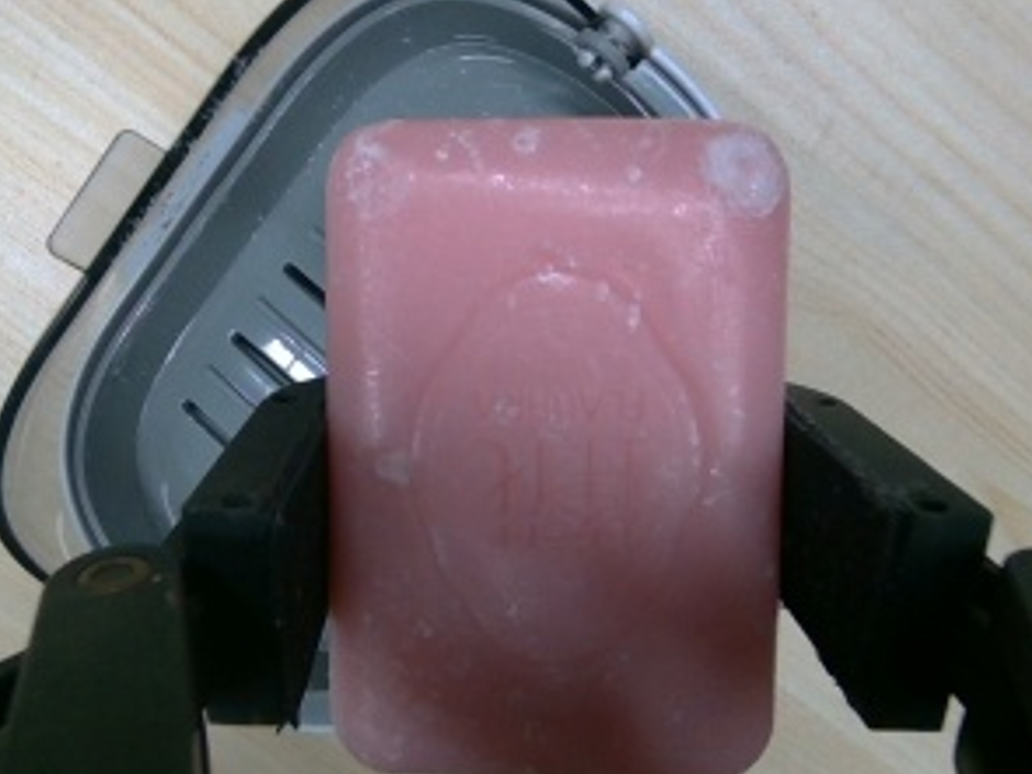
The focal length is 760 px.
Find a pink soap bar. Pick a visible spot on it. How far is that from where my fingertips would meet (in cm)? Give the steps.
Where the fingertips would meet: at (538, 429), depth ≈ 11.2 cm
Pink soap bar: at (557, 250), depth ≈ 7.9 cm
Forward = object depth - fingertip depth = 7.9 - 11.2 = -3.3 cm
Right of the fingertips ≈ -0.1 cm
Down from the fingertips ≈ -2.0 cm
Total distance = sqrt(forward^2 + right^2 + down^2) = sqrt((-3.3)^2 + (-0.1)^2 + (-2.0)^2) = 3.9 cm
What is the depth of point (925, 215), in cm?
17.0
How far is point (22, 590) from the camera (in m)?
0.183
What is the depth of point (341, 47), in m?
0.130
